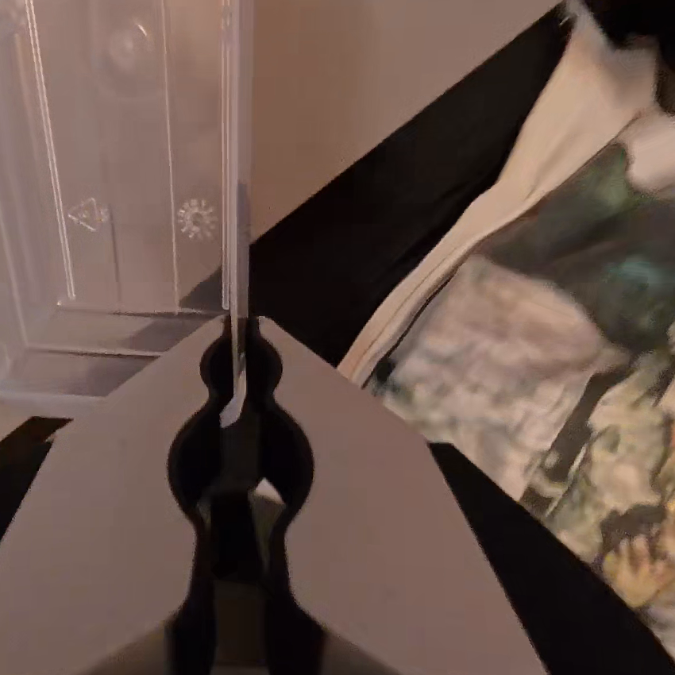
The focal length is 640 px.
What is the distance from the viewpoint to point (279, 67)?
24.5 centimetres

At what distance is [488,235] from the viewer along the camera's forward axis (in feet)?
1.22

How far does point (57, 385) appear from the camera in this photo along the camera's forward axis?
15.7 cm

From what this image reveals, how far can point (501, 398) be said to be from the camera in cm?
31.9

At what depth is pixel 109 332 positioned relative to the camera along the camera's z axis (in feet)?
0.57

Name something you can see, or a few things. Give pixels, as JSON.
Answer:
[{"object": "clear plastic drawer", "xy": [52, 25]}]

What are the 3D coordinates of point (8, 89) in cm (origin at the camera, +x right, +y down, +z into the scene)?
(-8.3, -6.1, 15.3)

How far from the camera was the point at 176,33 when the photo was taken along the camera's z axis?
16.0cm

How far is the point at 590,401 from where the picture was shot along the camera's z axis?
30.8 centimetres

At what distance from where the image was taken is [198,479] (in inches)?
3.85

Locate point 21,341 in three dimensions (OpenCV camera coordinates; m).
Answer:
(-0.087, 0.001, 0.162)
